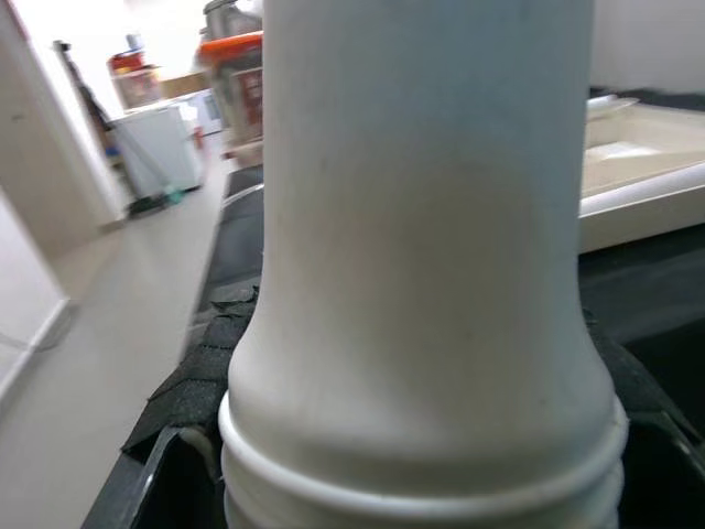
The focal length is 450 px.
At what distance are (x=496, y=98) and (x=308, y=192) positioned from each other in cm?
2.7

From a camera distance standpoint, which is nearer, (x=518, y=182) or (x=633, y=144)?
(x=518, y=182)

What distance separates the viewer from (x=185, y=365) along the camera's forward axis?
71 millimetres

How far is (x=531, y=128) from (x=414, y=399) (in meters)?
0.04

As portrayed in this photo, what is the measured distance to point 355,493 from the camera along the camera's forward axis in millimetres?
56

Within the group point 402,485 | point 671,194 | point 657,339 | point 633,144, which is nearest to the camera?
point 402,485

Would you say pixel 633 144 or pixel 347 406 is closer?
pixel 347 406

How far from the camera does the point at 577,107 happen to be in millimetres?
63

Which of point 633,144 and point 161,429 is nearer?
point 161,429

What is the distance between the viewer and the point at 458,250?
5.9cm

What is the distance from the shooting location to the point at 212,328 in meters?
0.08

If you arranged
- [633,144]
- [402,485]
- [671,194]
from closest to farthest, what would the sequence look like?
[402,485] < [671,194] < [633,144]

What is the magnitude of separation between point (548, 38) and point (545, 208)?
0.02m

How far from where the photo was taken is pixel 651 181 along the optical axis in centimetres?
38.1

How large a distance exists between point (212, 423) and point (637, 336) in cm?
29.8

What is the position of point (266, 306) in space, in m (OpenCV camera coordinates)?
(-0.013, 0.006, 0.063)

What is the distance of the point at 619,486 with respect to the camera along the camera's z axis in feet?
0.20

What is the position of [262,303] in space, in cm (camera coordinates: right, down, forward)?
(-1.3, 0.6, 6.4)

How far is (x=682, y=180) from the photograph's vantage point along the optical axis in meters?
0.37

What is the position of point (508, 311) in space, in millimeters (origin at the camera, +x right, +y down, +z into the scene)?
(21, 6, 61)

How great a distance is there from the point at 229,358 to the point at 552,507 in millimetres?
51

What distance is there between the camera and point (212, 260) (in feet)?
1.82

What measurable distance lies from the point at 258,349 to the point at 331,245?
18 mm
